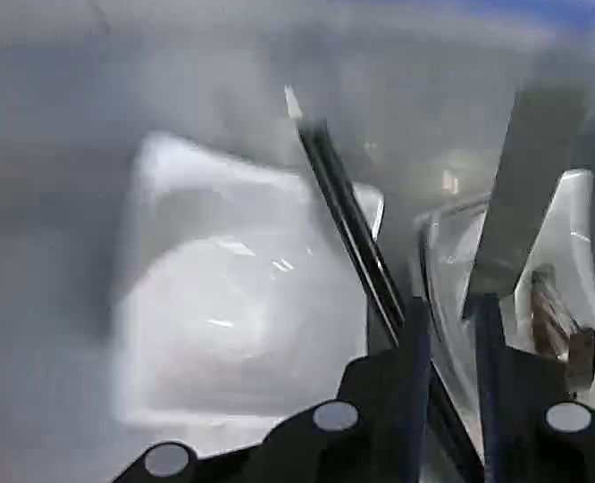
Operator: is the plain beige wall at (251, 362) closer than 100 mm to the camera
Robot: I can't spot any plain beige wall.
Operator: quick q: the point at (104, 457) under 94 mm from the cam?
Robot: no
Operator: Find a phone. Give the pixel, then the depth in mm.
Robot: I can't answer that: there isn't a phone in the photo.
Operator: At what distance from the camera does the white tray at (215, 286) appear?
Robot: Maybe 217 mm.
